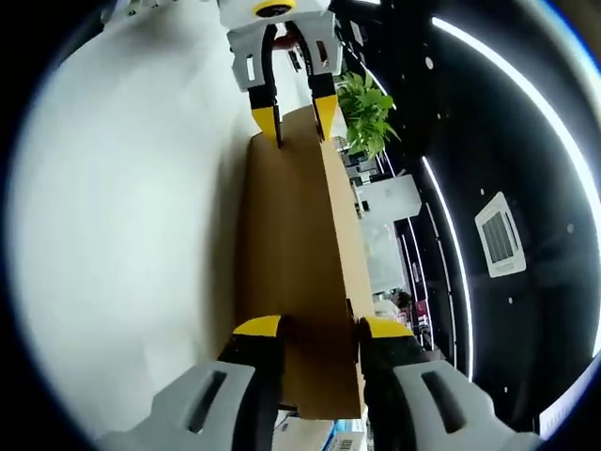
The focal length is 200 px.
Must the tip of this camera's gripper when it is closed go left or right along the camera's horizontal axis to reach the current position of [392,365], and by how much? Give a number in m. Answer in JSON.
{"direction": "right", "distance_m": 0.018}

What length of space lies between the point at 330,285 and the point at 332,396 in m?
0.070

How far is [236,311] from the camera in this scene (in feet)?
0.466

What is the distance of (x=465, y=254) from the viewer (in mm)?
2964

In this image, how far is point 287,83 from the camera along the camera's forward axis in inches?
20.62

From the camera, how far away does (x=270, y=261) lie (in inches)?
5.48

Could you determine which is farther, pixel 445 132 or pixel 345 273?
pixel 445 132

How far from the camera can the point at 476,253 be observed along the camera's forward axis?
2576mm

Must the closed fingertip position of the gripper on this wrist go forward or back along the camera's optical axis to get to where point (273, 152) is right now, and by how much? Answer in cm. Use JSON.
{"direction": "forward", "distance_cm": 6.6}

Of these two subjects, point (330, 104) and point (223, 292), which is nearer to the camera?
point (223, 292)

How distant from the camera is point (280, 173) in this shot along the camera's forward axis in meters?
0.172

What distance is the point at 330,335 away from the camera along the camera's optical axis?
101 mm

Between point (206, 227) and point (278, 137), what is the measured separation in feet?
0.389

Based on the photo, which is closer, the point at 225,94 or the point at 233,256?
the point at 233,256

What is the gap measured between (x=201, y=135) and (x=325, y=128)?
0.127 m

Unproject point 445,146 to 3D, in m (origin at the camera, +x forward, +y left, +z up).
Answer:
(2.761, -2.364, 1.495)

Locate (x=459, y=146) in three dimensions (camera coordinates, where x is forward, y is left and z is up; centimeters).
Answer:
(236.2, -236.2, 134.9)

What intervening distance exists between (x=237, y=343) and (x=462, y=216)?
12.845 feet

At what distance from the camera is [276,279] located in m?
0.131

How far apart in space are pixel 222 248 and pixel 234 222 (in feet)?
0.107

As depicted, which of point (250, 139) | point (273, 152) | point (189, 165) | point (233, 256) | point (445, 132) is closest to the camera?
point (189, 165)

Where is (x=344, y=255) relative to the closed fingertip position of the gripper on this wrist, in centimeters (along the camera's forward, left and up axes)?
(0.0, -0.8, 3.8)

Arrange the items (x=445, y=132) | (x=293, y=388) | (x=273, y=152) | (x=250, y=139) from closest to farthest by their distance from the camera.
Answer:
(x=293, y=388)
(x=273, y=152)
(x=250, y=139)
(x=445, y=132)

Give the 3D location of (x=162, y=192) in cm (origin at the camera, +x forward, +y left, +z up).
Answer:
(10.6, 10.5, 2.6)

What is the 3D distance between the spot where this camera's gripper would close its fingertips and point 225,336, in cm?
8.6

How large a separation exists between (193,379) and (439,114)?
3937 millimetres

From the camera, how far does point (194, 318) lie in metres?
0.107
